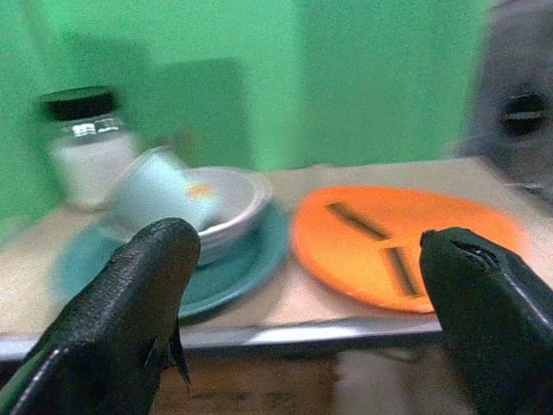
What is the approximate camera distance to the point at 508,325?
0.210 ft

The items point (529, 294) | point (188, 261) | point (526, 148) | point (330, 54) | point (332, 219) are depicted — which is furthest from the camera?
point (526, 148)

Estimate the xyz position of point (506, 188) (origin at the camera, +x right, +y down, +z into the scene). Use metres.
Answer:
(0.305, -0.027, 0.471)

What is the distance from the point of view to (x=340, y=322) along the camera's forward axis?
0.287 meters

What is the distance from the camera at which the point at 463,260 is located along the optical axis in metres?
0.078

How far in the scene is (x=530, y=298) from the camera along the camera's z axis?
0.063 meters

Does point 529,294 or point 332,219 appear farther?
point 332,219

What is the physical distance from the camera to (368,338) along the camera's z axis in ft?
0.914

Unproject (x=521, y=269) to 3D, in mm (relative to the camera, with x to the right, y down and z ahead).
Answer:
(48, 12, 70)

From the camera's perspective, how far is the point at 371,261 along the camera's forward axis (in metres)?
0.344

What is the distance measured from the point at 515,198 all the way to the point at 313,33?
342 millimetres

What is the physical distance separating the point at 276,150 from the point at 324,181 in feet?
0.307

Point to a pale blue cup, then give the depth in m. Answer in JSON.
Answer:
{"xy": [155, 192], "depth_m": 0.308}

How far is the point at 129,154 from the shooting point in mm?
486

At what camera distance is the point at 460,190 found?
1.552ft

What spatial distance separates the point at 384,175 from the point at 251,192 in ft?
0.805

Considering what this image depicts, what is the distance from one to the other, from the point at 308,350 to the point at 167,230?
230 millimetres

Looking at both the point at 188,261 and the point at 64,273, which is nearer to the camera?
the point at 188,261
